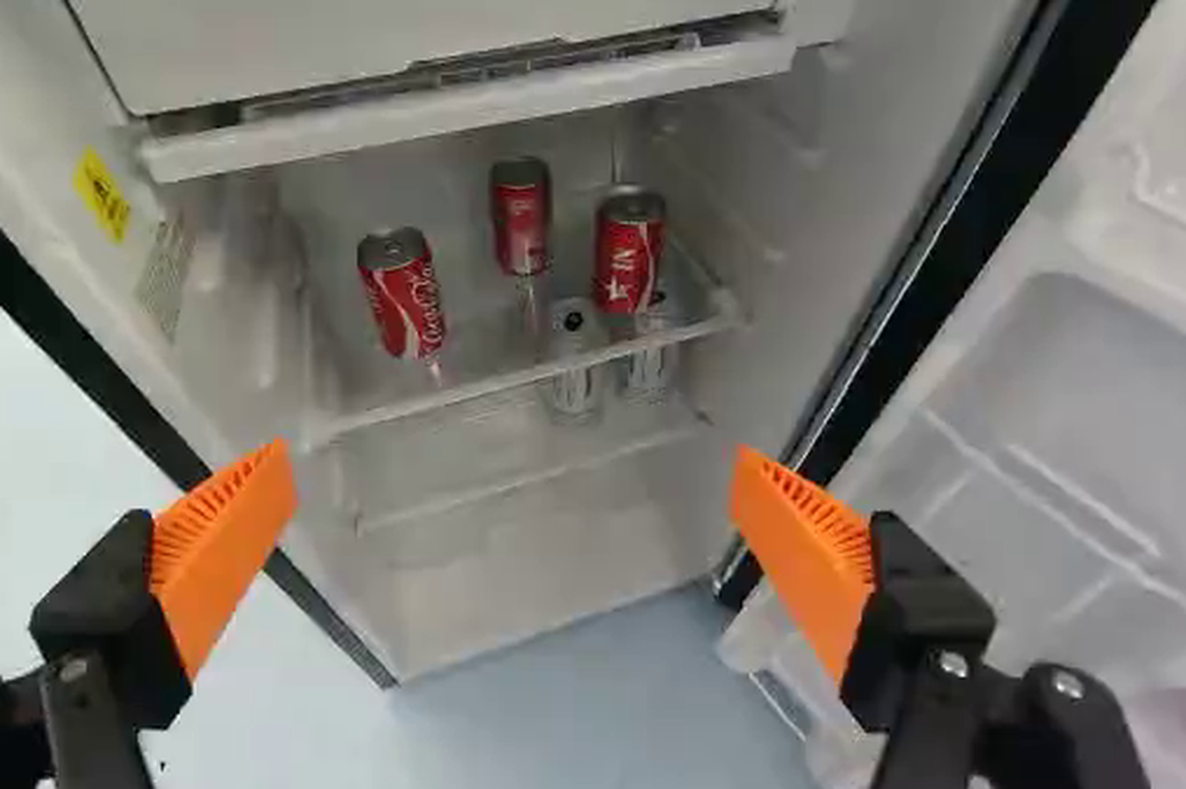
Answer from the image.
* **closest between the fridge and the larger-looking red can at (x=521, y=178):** the fridge
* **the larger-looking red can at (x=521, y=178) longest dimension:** 111 millimetres
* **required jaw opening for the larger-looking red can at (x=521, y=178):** 53 millimetres
